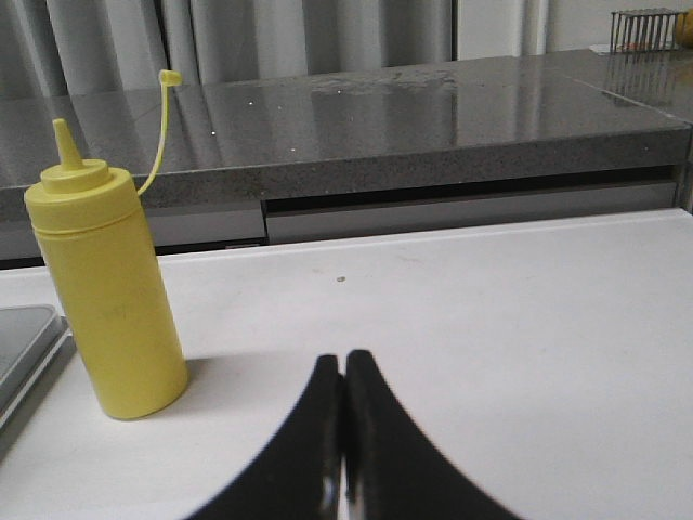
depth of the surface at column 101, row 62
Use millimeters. 1141 mm
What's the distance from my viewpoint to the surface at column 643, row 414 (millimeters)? 336 mm
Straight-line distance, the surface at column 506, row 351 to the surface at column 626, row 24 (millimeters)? 901 mm
